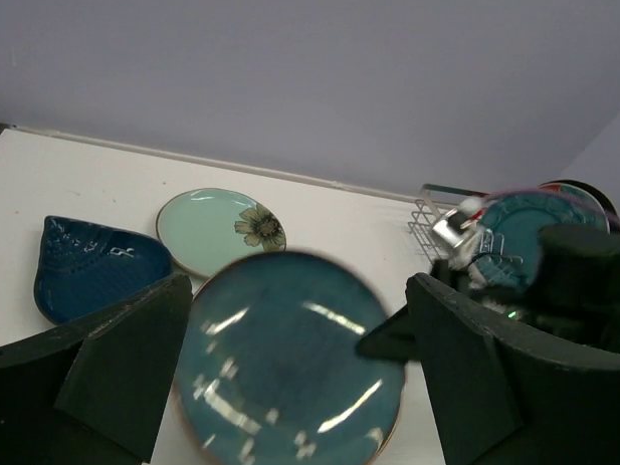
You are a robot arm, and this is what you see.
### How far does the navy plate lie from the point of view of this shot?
around 18.2in

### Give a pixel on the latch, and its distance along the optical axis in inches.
latch not visible

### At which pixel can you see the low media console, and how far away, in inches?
no low media console in view

